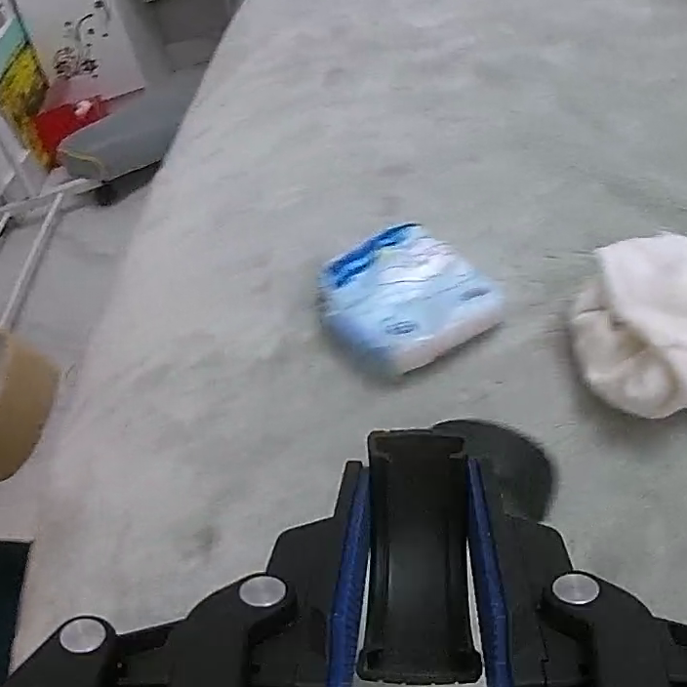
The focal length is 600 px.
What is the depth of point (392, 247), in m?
0.270
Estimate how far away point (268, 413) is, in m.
0.232
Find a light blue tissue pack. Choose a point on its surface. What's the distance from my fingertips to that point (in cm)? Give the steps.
Where the fingertips would meet: pixel (422, 485), depth ~ 12.9 cm
Light blue tissue pack: pixel (400, 299), depth ~ 24.4 cm
Ahead = object depth - fingertip depth = 24.4 - 12.9 = 11.5 cm
Right of the fingertips ~ -0.8 cm
Down from the fingertips ~ -4.5 cm
Straight-line distance = sqrt(ahead**2 + right**2 + down**2) = sqrt(11.5**2 + (-0.8)**2 + (-4.5)**2) = 12.4 cm
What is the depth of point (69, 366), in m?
0.884
